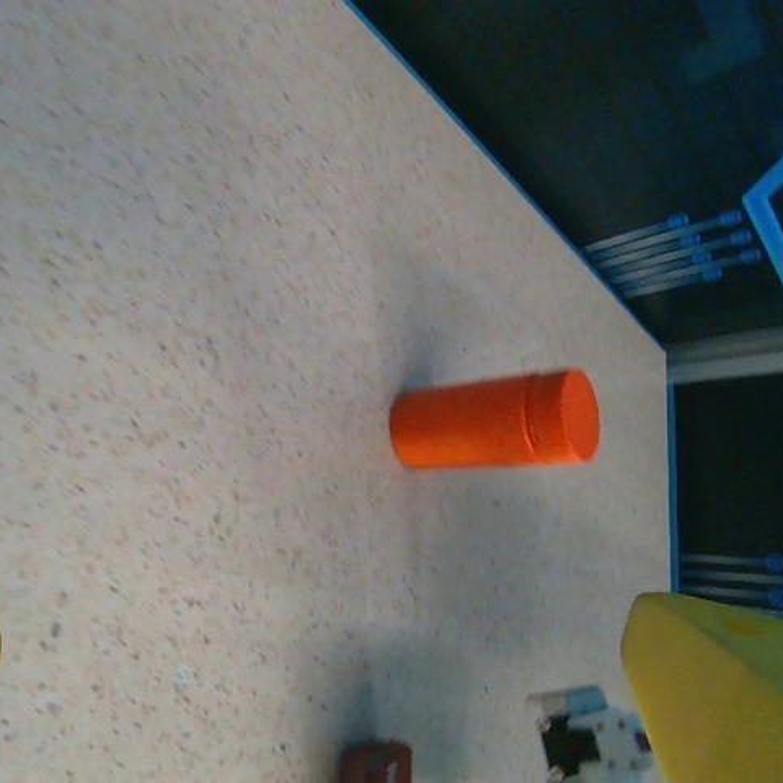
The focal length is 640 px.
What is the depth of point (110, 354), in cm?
27.0
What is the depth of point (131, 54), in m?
0.296
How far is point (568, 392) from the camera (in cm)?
32.6
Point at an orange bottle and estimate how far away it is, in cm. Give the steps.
Location: (529, 420)
Endpoints: (390, 428), (597, 414)
Apparent size = √((597 - 390)² + (428 - 414)²) = 207 px
Real size ≈ 11.6 cm
Distance = focal length · real size / apparent size = 640 · 11.6 / 207 = 35.9 cm
